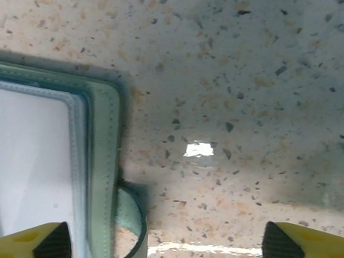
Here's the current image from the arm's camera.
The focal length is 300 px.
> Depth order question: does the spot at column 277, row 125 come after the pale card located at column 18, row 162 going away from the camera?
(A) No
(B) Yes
A
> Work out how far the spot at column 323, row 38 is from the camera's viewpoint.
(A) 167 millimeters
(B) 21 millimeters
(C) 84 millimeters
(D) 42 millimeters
C
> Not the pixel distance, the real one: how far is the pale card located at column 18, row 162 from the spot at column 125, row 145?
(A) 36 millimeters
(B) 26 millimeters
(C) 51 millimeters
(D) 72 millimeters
C
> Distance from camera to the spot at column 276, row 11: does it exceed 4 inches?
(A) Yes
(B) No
B
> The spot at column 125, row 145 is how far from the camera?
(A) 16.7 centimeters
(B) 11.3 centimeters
B
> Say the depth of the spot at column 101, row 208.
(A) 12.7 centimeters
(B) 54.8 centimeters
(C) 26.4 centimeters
A
